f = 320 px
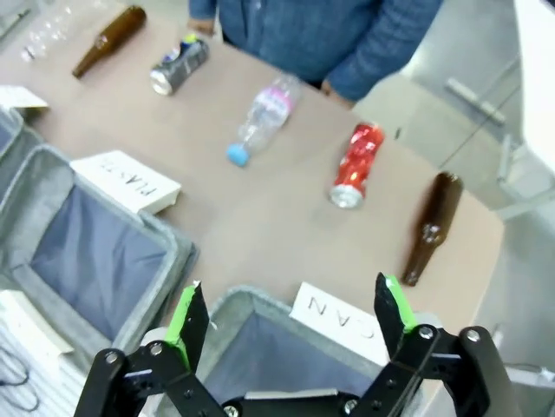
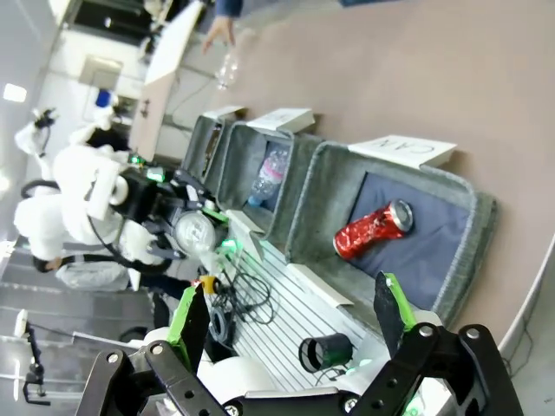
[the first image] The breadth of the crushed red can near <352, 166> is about 4.7 centimeters.
